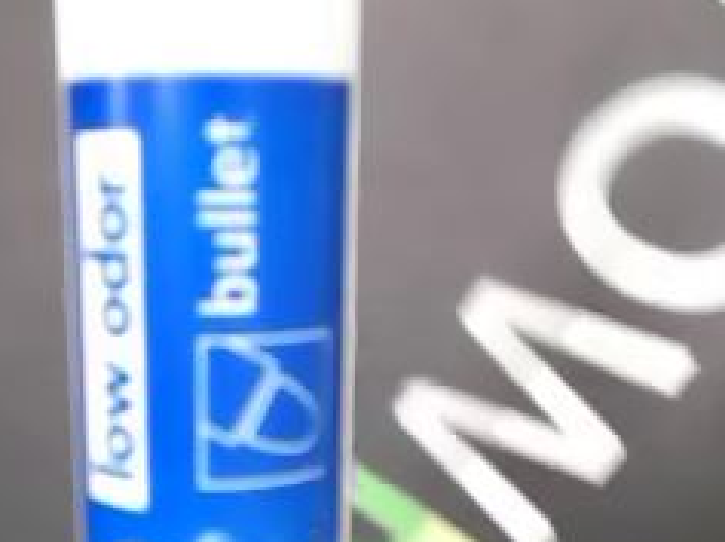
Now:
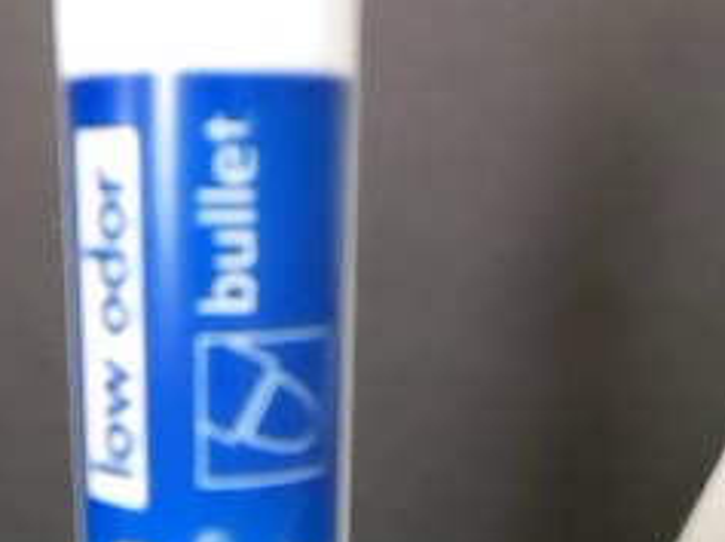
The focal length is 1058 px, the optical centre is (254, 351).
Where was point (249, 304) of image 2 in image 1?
moved
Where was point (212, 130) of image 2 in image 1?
moved
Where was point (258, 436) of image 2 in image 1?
moved
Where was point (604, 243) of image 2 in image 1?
out of view
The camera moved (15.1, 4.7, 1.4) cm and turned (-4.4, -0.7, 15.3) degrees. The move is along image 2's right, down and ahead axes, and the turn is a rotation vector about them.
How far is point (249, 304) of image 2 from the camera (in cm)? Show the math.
Same point in image 1: it moved, so can't triangulate
Depth ≈ 7.2 cm
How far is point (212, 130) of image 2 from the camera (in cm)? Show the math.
Same point in image 1: it moved, so can't triangulate
Depth ≈ 6.9 cm
